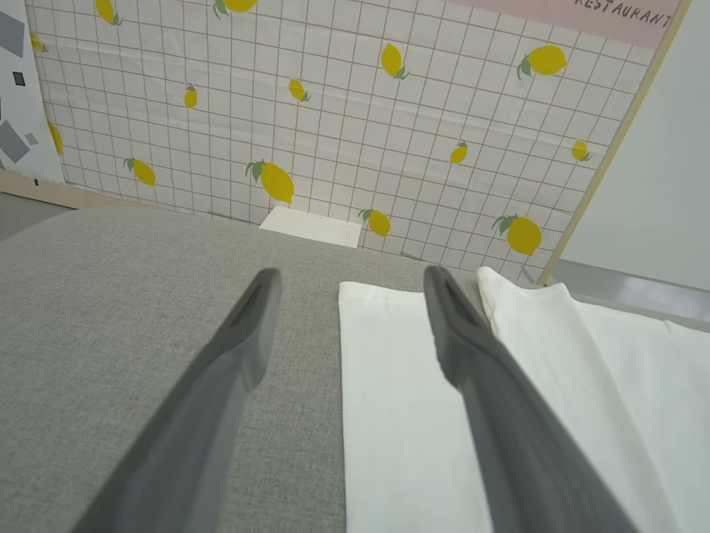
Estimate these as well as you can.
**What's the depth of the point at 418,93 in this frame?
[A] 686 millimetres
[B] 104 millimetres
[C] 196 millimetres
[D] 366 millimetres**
A

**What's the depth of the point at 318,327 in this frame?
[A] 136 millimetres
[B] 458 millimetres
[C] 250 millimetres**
C

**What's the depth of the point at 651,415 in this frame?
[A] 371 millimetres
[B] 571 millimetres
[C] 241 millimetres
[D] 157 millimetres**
C

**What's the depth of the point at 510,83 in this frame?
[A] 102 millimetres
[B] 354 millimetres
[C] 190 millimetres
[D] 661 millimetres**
D

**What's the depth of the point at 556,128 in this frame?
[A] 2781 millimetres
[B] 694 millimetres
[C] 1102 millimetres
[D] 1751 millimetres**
B

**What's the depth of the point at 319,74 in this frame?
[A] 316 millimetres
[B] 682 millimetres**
B

